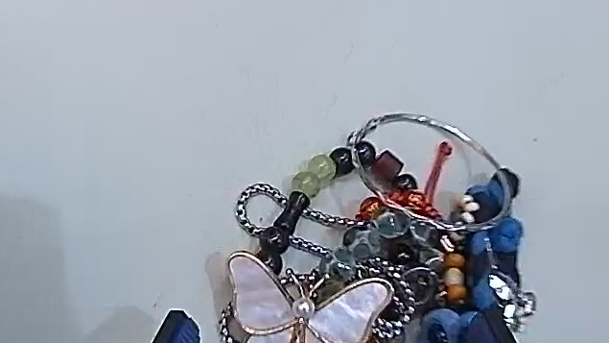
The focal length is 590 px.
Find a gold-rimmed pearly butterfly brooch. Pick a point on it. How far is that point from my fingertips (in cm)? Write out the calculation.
Where the fingertips would meet: at (329, 326), depth ≈ 13.1 cm
Gold-rimmed pearly butterfly brooch: at (284, 326), depth ≈ 14.5 cm
Ahead = object depth - fingertip depth = 14.5 - 13.1 = 1.4 cm
Right of the fingertips ≈ -1.1 cm
Down from the fingertips ≈ 0.4 cm
Total distance = √(ahead² + right² + down²) = √(1.4² + (-1.1)² + 0.4²) = 1.8 cm
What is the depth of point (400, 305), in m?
0.159
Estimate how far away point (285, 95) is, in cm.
17.9
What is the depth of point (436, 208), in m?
0.185
